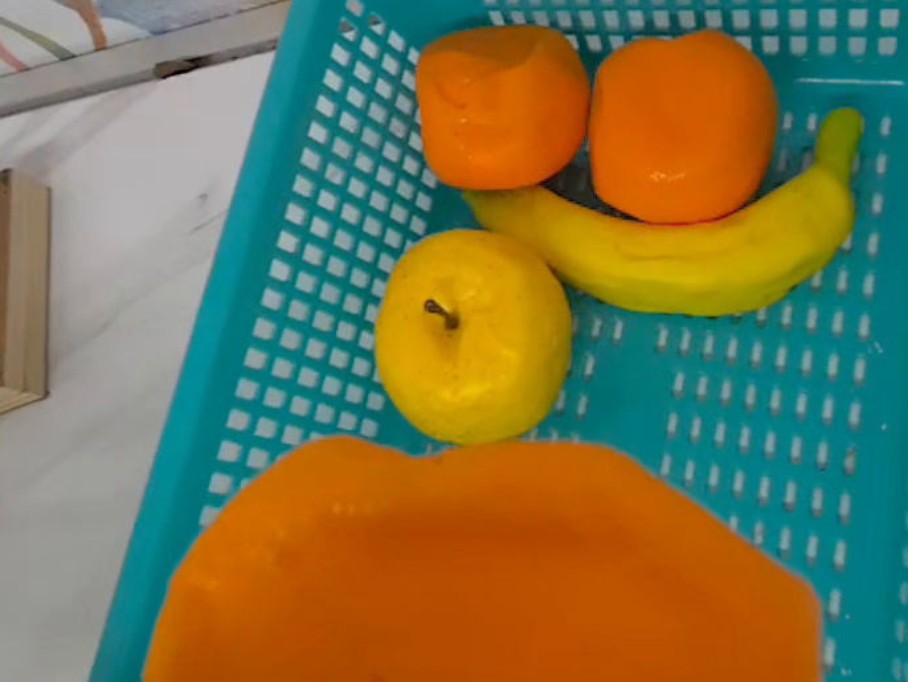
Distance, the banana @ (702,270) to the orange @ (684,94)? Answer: roughly 6.0 cm
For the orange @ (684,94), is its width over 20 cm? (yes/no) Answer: no
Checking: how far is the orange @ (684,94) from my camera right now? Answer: roughly 32.1 cm
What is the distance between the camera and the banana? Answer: roughly 32.3 cm
